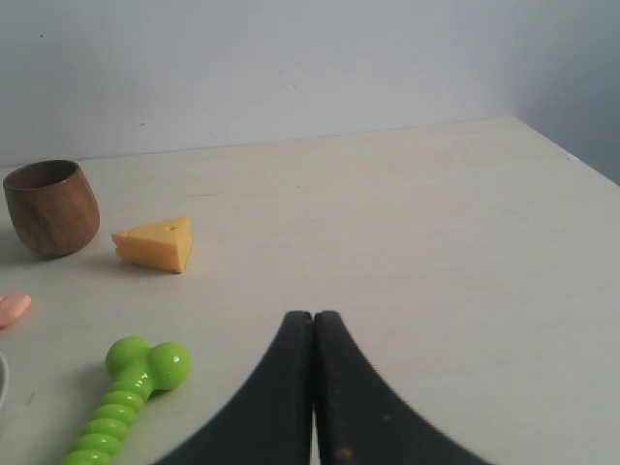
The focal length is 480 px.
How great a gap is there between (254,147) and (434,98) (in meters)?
0.263

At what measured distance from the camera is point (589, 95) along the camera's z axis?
2.304ft

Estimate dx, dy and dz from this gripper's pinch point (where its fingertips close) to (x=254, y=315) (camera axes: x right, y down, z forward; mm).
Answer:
(-45, 48, 263)

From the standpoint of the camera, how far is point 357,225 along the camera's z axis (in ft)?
1.600

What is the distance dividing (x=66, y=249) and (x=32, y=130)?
0.853 ft

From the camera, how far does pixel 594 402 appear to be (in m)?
0.304

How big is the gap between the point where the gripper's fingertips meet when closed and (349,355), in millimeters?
28

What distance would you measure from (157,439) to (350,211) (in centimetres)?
29.1

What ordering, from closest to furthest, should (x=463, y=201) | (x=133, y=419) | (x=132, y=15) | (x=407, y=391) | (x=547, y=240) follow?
(x=133, y=419) → (x=407, y=391) → (x=547, y=240) → (x=463, y=201) → (x=132, y=15)

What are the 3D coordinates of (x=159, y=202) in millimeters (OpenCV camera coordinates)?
(-170, -12, 546)

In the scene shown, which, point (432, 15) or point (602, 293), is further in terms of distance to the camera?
point (432, 15)

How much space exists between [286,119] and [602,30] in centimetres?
44.2

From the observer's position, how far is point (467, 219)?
0.488 meters

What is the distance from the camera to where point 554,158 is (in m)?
0.597

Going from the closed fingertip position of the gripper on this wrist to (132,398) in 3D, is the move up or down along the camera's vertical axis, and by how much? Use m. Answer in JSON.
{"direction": "down", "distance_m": 0.080}

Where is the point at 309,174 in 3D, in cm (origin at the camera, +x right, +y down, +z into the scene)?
(0.1, -4.8, 58.8)

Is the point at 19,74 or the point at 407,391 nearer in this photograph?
the point at 407,391

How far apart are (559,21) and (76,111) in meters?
0.644

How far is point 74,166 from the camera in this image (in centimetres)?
45.8

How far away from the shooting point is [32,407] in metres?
0.320

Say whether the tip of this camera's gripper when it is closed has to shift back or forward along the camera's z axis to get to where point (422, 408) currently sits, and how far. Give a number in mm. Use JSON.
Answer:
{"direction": "forward", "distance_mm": 186}

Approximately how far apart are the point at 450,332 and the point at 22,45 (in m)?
0.572

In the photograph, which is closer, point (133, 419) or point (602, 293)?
point (133, 419)

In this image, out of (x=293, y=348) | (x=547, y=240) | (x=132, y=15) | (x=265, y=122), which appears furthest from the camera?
(x=265, y=122)

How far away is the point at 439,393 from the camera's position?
1.031 ft

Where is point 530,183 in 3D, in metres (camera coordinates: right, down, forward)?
(0.252, -0.034, 0.547)

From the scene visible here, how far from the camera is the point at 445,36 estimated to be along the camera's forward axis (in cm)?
62.7
